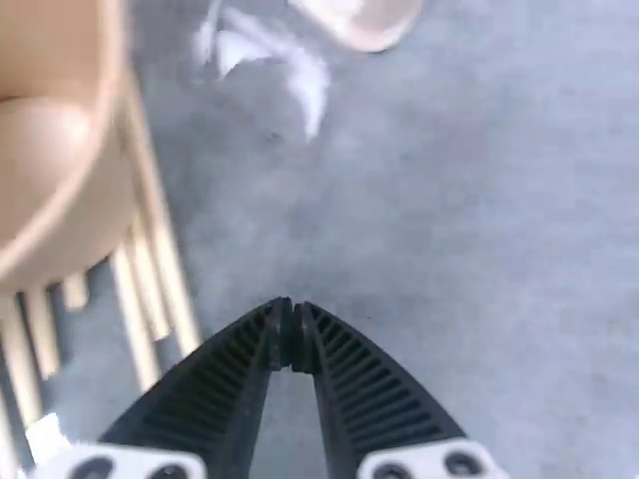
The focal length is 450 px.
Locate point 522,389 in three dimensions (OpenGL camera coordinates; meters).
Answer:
(0.077, -0.059, -0.179)

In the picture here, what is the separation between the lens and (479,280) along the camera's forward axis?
179mm

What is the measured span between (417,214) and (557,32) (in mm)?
108

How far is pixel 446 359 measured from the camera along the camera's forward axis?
0.172 meters

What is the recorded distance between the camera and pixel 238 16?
0.529ft

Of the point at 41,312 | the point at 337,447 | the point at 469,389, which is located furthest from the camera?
the point at 469,389

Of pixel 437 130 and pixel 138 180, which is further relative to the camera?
pixel 437 130

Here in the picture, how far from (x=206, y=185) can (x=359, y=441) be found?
103 mm

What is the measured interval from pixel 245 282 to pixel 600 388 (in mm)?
154

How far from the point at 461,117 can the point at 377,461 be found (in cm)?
14.5

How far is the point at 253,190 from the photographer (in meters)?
0.158

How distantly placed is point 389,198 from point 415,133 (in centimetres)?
2.8

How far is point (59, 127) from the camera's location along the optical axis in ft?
0.468

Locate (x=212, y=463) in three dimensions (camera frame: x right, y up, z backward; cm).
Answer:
(-2.0, -3.8, -7.7)

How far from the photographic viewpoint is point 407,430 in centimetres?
8.4

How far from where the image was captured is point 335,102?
16.9 cm

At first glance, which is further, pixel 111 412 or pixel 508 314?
pixel 508 314

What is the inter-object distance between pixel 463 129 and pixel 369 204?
2.03 inches

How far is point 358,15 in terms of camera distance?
0.157 m

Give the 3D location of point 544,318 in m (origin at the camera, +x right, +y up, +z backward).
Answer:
(0.088, -0.032, -0.185)

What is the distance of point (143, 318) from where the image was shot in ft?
0.475

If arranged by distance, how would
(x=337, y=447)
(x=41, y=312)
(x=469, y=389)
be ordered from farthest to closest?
(x=469, y=389), (x=41, y=312), (x=337, y=447)

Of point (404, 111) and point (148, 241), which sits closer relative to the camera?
point (148, 241)
